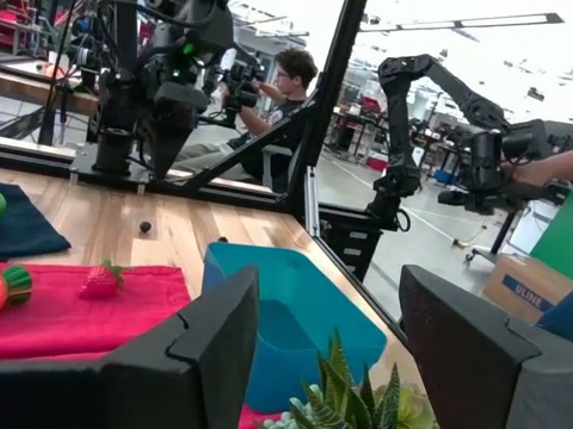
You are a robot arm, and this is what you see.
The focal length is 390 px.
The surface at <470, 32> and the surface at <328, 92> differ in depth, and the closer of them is the surface at <328, 92>.
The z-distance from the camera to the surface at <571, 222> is 3.09 m.
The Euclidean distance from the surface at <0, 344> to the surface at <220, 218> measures 0.43 m.
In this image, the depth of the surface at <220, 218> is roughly 0.71 m.
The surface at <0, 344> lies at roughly 0.30 m from the camera.
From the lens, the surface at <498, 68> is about 3.89 m away.
